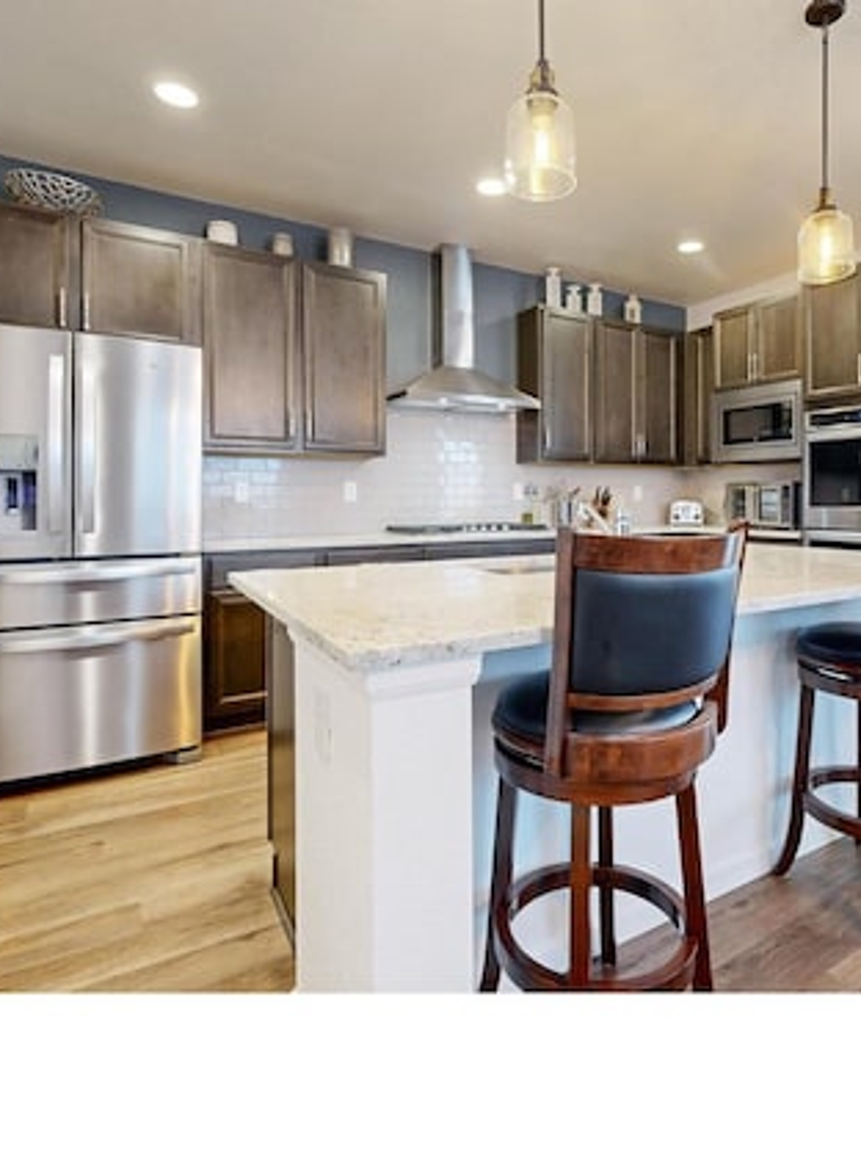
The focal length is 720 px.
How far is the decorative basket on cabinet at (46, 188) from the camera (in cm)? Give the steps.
Edge pixels: (3, 181), (101, 201)
Actual span ≈ 41.4 cm
Span in the image = √((101 − 3)² + (201 − 181)²) = 100 px
Distance from the camera = focal length × actual span ÷ span in the image = 720 × 41.4 ÷ 100 = 298.1 cm
